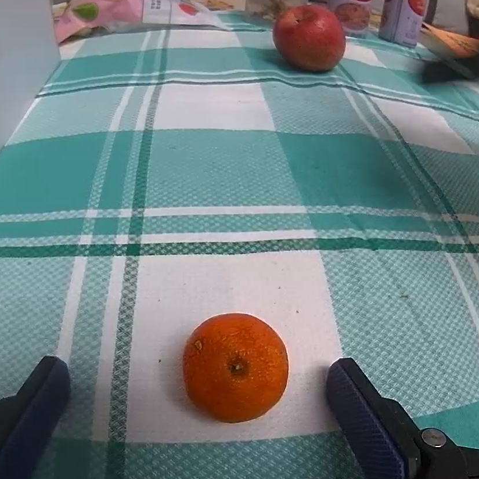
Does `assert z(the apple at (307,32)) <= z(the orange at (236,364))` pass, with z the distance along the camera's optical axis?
no
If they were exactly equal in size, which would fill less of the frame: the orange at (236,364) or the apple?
the apple
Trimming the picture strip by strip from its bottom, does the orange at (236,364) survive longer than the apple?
no
